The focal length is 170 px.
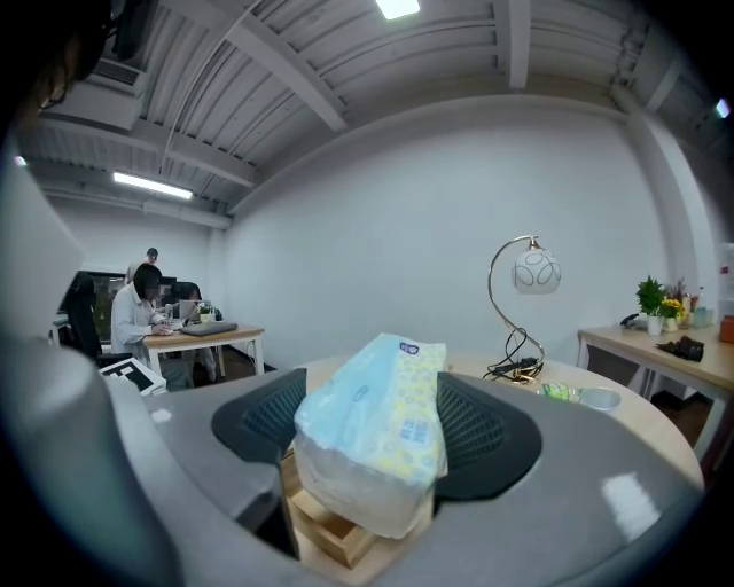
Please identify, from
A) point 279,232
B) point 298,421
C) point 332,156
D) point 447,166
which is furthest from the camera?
point 279,232

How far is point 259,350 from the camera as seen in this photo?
3.630 ft

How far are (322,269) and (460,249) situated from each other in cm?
117.3

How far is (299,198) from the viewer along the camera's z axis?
1.780 m

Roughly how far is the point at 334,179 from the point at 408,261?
1.168 m

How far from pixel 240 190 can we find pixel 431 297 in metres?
3.565

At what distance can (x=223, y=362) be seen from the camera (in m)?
1.675

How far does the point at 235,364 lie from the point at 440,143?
138.94 inches

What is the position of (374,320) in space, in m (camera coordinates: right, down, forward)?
(0.040, 0.258, 1.329)

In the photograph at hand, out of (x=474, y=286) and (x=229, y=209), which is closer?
(x=474, y=286)

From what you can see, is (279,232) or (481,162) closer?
(481,162)

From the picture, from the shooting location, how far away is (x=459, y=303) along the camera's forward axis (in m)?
1.058

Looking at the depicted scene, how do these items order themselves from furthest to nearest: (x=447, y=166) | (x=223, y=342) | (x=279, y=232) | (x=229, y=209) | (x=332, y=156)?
(x=229, y=209) > (x=279, y=232) > (x=332, y=156) > (x=447, y=166) > (x=223, y=342)

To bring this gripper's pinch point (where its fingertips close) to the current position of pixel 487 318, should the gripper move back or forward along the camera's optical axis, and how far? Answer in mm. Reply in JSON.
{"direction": "forward", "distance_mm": 866}

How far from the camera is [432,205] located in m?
1.141

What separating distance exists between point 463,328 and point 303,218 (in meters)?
1.828

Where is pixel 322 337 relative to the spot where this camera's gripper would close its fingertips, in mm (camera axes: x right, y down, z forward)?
(-433, 421, 1452)

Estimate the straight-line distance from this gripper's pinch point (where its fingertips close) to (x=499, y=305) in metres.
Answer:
1.191

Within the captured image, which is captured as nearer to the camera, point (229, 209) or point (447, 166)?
point (447, 166)

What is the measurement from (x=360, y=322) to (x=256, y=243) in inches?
77.60

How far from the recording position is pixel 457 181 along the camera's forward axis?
3.486 ft

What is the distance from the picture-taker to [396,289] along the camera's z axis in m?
1.255

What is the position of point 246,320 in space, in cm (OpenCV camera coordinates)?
(-186.9, 49.9, 225.8)

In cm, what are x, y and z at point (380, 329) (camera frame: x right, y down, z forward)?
(8.3, 32.5, 130.2)

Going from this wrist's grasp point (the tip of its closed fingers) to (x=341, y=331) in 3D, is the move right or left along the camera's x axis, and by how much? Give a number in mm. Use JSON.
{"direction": "left", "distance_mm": 240}

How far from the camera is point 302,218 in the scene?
1743mm

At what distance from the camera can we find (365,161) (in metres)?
1.406
